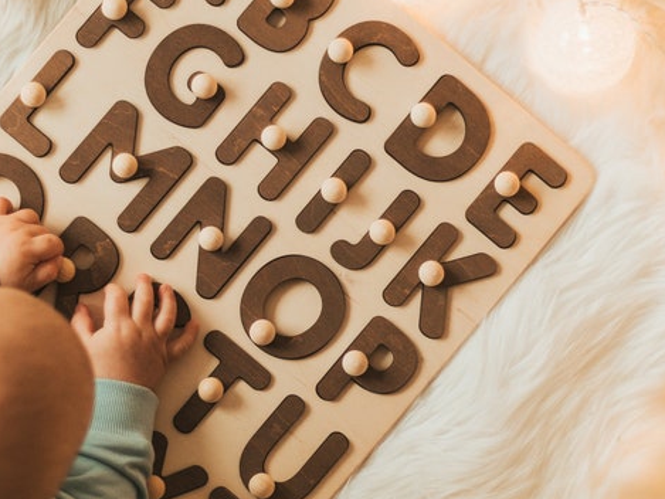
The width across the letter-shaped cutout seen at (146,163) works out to 0.067 metres.
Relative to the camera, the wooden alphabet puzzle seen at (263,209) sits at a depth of 0.931 metres.
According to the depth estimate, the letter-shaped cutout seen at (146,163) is 0.934 metres from the camera.
